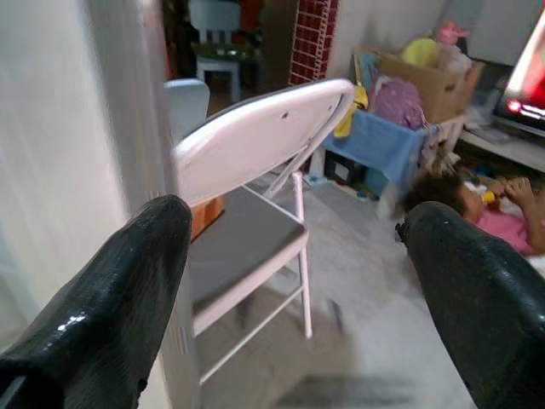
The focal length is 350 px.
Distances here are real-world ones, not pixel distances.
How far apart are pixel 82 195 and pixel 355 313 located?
3.169 feet

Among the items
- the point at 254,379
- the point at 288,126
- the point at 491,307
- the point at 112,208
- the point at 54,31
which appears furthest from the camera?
the point at 254,379

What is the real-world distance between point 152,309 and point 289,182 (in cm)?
75.0

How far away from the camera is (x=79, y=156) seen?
239mm

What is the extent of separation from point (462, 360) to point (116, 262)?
7.6 cm

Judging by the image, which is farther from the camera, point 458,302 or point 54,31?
point 54,31

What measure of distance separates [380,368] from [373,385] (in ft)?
0.18

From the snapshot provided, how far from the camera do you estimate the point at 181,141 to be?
0.35 meters

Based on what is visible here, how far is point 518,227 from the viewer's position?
3.396 ft

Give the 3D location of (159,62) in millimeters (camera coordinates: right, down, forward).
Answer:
(-77, -93, 233)

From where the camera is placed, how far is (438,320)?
85 millimetres

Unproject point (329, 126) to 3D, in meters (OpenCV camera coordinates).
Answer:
(0.103, -0.132, 0.621)

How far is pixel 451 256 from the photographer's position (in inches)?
3.08

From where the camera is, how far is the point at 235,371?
2.903 feet

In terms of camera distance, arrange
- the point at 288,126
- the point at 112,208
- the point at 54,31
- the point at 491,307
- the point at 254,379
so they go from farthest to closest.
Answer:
the point at 254,379 > the point at 288,126 > the point at 112,208 > the point at 54,31 > the point at 491,307

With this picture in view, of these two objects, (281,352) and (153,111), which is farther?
(281,352)

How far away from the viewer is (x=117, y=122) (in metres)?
0.24

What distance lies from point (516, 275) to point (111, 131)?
24.9 centimetres

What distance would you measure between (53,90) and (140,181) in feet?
0.29

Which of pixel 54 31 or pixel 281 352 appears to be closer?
pixel 54 31

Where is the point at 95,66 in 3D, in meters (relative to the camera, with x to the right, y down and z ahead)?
(-0.112, -0.084, 0.216)

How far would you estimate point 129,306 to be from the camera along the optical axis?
0.06 meters

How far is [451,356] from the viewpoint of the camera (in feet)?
0.26
